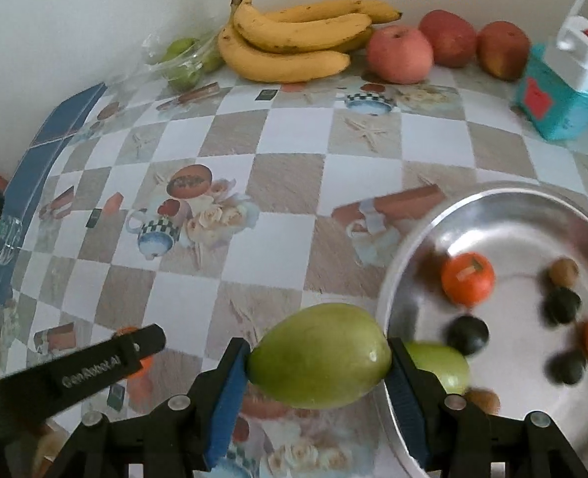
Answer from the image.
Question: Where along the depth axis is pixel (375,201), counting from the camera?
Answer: From the lens, pixel (375,201) is about 23.5 centimeters away.

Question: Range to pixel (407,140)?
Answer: From the lens, pixel (407,140) is about 25.4 centimeters away.

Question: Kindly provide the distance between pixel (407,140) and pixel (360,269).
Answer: From pixel (407,140) to pixel (360,269) it is 13.2 centimeters.

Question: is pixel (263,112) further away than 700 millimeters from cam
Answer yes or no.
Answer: No.

